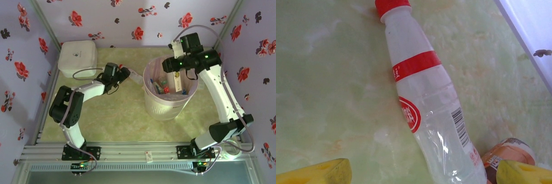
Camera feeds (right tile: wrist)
- Euclidean distance to the red-capped bottle at column 428, row 120 from fingertips (mm): 63
